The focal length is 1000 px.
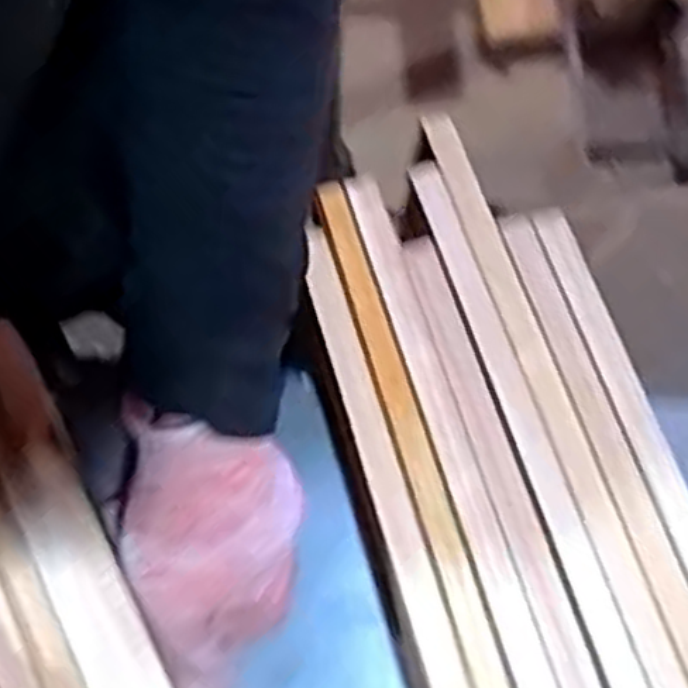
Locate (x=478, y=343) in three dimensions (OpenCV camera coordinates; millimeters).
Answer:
(57, -2, 436)

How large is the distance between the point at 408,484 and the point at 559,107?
0.859 meters

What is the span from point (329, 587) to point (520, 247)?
175 mm

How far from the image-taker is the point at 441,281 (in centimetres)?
44.4

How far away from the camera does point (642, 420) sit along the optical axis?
1.403 feet

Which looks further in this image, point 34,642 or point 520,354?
point 520,354

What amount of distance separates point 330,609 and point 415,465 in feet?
0.281

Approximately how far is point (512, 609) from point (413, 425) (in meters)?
0.080

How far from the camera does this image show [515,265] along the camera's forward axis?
1.470 ft

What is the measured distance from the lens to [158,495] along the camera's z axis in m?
0.363

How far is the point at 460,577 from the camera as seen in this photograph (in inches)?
15.82

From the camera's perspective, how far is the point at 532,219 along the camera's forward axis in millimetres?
455

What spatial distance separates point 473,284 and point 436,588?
131mm

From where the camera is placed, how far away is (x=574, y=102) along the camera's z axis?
1.186 m

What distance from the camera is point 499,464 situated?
417 mm

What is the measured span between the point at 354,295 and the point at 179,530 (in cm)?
13.4

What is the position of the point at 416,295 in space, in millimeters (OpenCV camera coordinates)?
(31, -23, 441)

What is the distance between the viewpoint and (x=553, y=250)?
1.476ft

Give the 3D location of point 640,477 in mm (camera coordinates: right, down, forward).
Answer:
(118, 52, 417)
